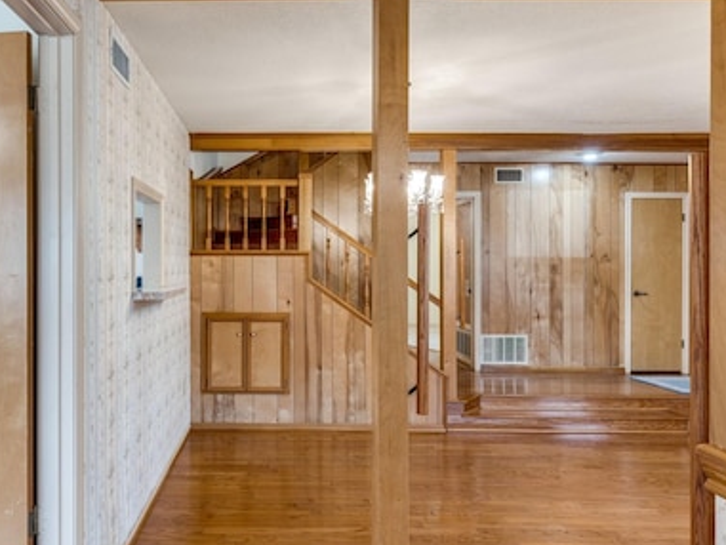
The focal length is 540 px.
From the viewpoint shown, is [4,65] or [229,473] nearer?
[4,65]

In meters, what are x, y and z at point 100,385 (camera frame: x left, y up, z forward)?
(1.07, -0.46, 2.03)

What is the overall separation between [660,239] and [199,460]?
235 inches

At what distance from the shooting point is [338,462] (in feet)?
13.3

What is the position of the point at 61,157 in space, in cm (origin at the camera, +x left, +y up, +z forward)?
(106, 41, 174)

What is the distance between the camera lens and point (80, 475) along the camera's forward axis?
1787mm

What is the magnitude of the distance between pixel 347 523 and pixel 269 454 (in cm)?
121

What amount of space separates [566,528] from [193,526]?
2105 millimetres

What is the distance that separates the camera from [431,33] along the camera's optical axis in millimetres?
2918

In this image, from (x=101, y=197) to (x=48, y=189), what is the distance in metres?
0.36

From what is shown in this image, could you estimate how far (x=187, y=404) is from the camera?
176 inches

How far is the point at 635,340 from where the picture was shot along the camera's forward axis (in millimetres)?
6982

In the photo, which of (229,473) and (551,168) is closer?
(229,473)

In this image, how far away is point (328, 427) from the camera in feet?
15.7

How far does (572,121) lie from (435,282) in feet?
9.33

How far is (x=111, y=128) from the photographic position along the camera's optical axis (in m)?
2.28

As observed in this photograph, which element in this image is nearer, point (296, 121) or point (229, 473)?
point (229, 473)

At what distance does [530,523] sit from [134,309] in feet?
8.40

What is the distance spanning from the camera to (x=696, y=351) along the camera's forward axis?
8.94 ft

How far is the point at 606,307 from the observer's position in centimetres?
695

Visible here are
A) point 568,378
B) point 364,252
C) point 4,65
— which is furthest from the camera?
point 568,378

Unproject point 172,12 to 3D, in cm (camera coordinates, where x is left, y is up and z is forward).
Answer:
(92, 125, 245)

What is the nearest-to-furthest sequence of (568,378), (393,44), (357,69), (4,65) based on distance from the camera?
(4,65), (393,44), (357,69), (568,378)
